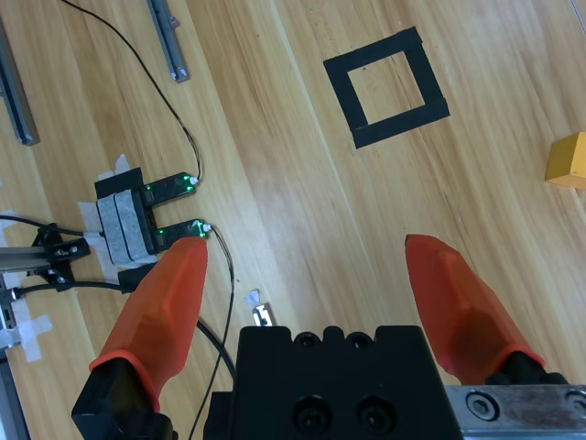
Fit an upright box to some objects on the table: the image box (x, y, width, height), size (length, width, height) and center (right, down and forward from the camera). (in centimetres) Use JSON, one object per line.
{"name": "black electronic device", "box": [95, 169, 116, 98], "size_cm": [11.0, 10.2, 2.0], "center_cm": [-15.2, -1.4, 38.3]}

